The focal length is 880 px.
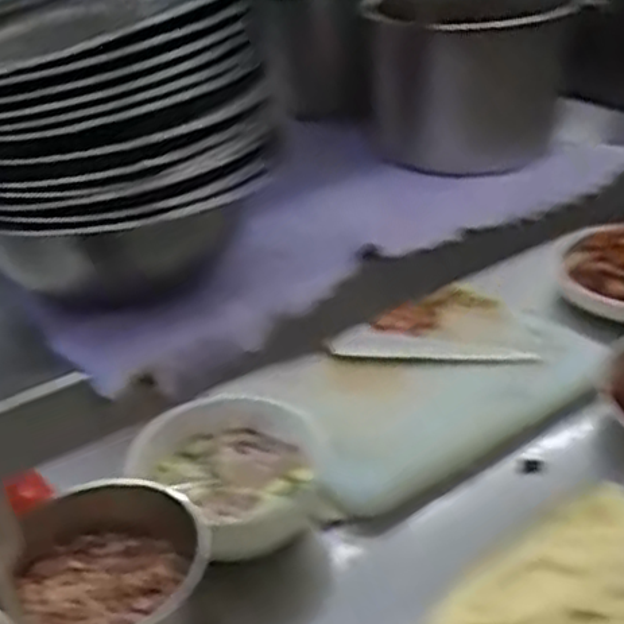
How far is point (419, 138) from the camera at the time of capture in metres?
0.550

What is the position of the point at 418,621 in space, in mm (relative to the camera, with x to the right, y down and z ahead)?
(90, 262, 743)

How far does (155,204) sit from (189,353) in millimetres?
77

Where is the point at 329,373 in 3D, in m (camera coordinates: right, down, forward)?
(0.021, 0.075, 1.067)

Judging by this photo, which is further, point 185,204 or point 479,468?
point 479,468

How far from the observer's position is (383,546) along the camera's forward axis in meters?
0.824

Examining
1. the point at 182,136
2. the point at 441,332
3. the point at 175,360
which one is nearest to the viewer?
the point at 182,136

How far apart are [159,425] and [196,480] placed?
84 mm

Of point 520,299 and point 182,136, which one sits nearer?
point 182,136

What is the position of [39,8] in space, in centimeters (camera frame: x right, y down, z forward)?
(-14.5, -16.1, 47.0)

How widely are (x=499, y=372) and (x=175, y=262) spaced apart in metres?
0.687

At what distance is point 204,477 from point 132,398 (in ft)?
1.621

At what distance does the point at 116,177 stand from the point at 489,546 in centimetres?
60.7

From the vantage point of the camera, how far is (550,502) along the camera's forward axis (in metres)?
0.876

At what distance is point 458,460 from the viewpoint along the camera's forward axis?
0.953 m

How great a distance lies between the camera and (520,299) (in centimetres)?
129.8

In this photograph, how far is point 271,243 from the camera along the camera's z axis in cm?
45.0

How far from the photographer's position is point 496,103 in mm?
538

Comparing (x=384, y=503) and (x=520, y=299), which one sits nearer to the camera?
(x=384, y=503)

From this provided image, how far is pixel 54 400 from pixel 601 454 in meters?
0.717

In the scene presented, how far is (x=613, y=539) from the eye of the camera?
0.821m

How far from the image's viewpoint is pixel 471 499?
891 millimetres

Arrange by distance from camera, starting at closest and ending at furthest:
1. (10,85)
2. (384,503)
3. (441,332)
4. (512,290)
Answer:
(10,85) < (384,503) < (441,332) < (512,290)
